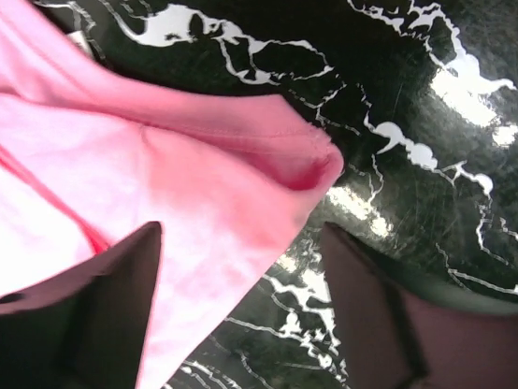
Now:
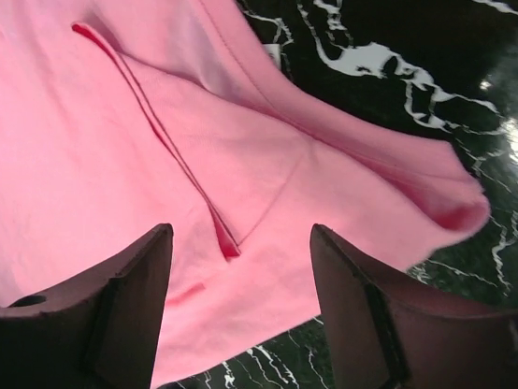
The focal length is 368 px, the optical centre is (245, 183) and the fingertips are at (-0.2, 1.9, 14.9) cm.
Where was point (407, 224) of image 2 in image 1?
[266, 196]
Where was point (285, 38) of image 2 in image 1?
[86, 22]
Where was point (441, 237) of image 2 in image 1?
[303, 201]
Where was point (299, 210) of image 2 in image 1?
[164, 208]
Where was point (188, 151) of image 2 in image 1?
[40, 171]
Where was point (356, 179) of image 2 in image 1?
[203, 159]
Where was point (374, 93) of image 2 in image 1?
[191, 61]
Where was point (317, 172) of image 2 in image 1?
[163, 161]
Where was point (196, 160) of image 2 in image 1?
[52, 180]
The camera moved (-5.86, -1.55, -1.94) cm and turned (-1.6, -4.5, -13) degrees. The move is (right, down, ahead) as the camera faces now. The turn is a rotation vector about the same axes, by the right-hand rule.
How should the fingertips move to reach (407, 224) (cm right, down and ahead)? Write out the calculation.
In image 1: (266, 196)
Lens distortion: small
Without the rotation = (266, 196) rotated by (1.6, 4.5, 13) degrees = (293, 194)
Disparity in x = 293 − 407 = -114 px
Pixels from centre = 293 − 245 = 48 px
Depth = (focal length × move right − pixels from centre × move ahead) ÷ disparity = (368 × (-5.86) − 48 × (-1.94)) ÷ (-114) = (-2156.48 − (-93.12)) ÷ (-114) = -2063.36 ÷ (-114) = 18.1 cm
Right of the camera = (x − centre x) × depth ÷ focal length = (407 − 245) × 18.1 ÷ 368 = 8.0 cm
Down from the camera = (y − centre y) × depth ÷ focal length = (224 − 183) × 18.1 ÷ 368 = 2.0 cm
Offset = (right, down, depth) − fingertips = (8.0, 2.0, 18.1) − (-0.2, 1.9, 14.9) = (8.2, 0.1, 3.2) cm
If I closed now, would that point be between the fingertips? no
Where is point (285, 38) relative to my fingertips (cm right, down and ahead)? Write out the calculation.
In image 1: (86, 22)
Lens distortion: small
Without the rotation = (86, 22) rotated by (1.6, 4.5, 13) degrees = (157, -14)
Disparity in x = 157 − 285 = -128 px
Pixels from centre = 157 − 245 = -88 px
Depth = (focal length × move right − pixels from centre × move ahead) ÷ disparity = (368 × (-5.86) − (-88) × (-1.94)) ÷ (-128) = (-2156.48 − 170.72) ÷ (-128) = -2327.2 ÷ (-128) = 18.2 cm
Right of the camera = (x − centre x) × depth ÷ focal length = (285 − 245) × 18.2 ÷ 368 = 2.0 cm
Down from the camera = (y − centre y) × depth ÷ focal length = (38 − 183) × 18.2 ÷ 368 = -7.2 cm
Offset = (right, down, depth) − fingertips = (2.0, -7.2, 18.2) − (-0.2, 1.9, 14.9) = (2.2, -9.1, 3.3) cm
If I closed now, would that point be between the fingertips? no
